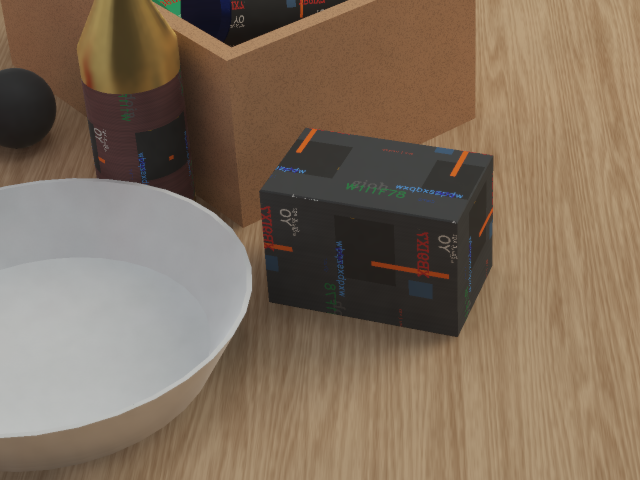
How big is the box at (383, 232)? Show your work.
Real size: about 14.1 cm
Edges: (261, 214), (491, 248)
Size in the image = sqrt((491 - 261)^2 + (248 - 214)^2) = 232 px
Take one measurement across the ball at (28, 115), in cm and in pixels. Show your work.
Real size: about 5.2 cm
Edges: (28, 70), (28, 146)
Size in the image = 146 - 70 = 76 px
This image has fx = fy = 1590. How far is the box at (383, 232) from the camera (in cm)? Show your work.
Distance from the camera = focal length * real size / size in the image = 1590 * 14.1 / 232 = 96.6 cm
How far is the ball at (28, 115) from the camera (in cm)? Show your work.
Distance from the camera = focal length * real size / size in the image = 1590 * 5.2 / 76 = 108.8 cm
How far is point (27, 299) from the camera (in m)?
0.95
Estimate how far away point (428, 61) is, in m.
1.05
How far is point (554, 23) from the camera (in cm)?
122.0
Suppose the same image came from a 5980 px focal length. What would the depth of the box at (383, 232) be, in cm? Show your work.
Distance from the camera = focal length * real size / size in the image = 5980 * 14.1 / 232 = 363.4 cm
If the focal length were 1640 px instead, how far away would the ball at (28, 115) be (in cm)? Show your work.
Distance from the camera = focal length * real size / size in the image = 1640 * 5.2 / 76 = 112.2 cm
